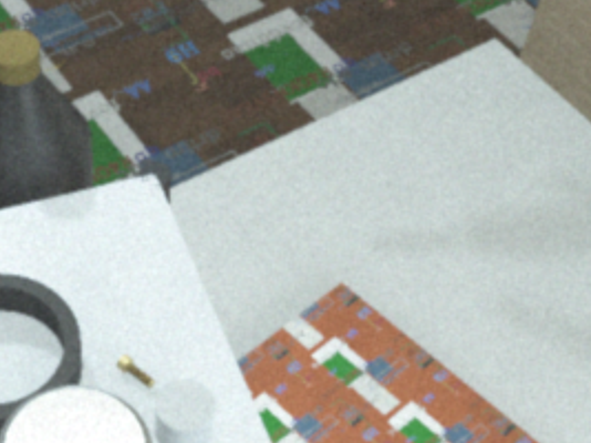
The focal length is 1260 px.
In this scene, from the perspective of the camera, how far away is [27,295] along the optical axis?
677 mm

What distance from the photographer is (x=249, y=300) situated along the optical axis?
1011 mm

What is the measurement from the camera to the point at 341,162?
1.114 m

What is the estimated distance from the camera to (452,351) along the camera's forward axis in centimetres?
100.1

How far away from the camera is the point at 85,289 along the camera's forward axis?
710 millimetres

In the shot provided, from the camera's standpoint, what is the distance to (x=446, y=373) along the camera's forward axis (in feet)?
3.148

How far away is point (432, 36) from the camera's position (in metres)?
2.295
